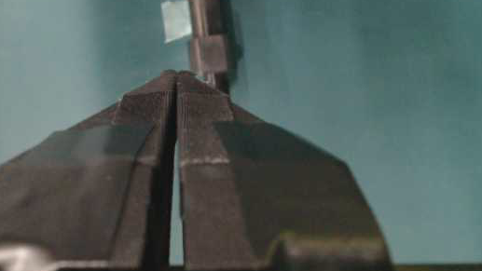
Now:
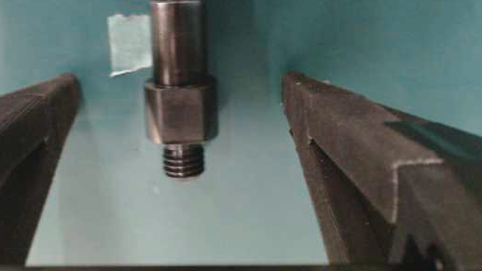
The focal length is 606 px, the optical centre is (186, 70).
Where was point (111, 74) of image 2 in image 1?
[166, 41]
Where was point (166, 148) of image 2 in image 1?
[205, 76]
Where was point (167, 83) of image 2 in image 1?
[201, 34]
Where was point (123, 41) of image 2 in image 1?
[172, 18]
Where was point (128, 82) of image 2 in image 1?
[177, 44]
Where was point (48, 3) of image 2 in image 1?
out of view
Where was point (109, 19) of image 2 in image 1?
[162, 4]
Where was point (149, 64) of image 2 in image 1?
[189, 31]
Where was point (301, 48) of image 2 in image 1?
[288, 13]
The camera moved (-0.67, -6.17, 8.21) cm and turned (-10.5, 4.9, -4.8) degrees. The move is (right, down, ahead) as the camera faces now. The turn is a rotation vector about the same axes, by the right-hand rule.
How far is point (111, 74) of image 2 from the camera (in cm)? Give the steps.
In image 1: (166, 41)
Lens distortion: small
With the camera's turn undone = (166, 41) rotated by (10.5, -4.9, 4.8) degrees = (120, -77)
Shift in y = -77 - 74 = -151 px
Pixels from centre = -77 - 70 = -147 px
Depth = (focal length · move down - pixels from centre · move ahead) / shift = (606 · (-6.17) - (-147) · 8.21) / (-151) = (-3739.02 - (-1206.87)) / (-151) = -2532.15 / (-151) = 16.8 cm
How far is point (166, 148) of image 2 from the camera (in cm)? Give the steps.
In image 1: (205, 76)
Lens distortion: small
With the camera's turn undone = (205, 76) rotated by (10.5, -4.9, 4.8) degrees = (157, -37)
Shift in y = -37 - 148 = -185 px
Pixels from centre = -37 - 70 = -107 px
Depth = (focal length · move down - pixels from centre · move ahead) / shift = (606 · (-6.17) - (-107) · 8.21) / (-185) = (-3739.02 - (-878.47)) / (-185) = -2860.55 / (-185) = 15.5 cm
